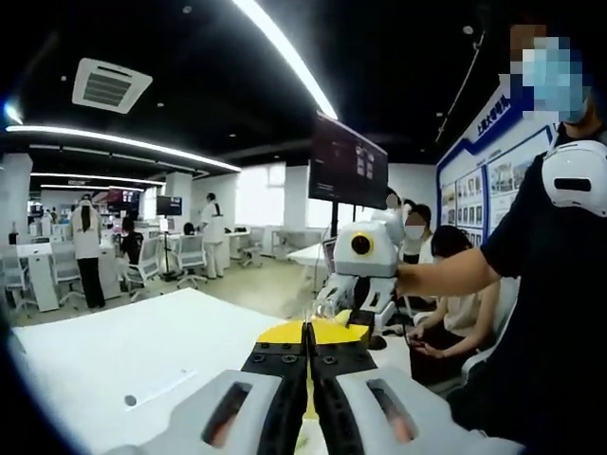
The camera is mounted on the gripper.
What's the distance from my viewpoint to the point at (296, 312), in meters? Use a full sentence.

The point at (296, 312) appears at a camera distance of 2.327m.

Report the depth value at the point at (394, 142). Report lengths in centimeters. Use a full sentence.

In camera coordinates, the point at (394, 142) has a depth of 356.6cm.

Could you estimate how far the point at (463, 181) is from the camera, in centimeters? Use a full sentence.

The camera is separated from the point at (463, 181) by 231.6cm.

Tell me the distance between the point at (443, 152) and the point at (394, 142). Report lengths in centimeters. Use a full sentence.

The distance from the point at (443, 152) to the point at (394, 142) is 117.0cm.

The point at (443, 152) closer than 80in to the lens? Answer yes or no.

no

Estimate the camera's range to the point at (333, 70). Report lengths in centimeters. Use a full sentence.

Along the camera's viewing axis, the point at (333, 70) is 177.8cm out.

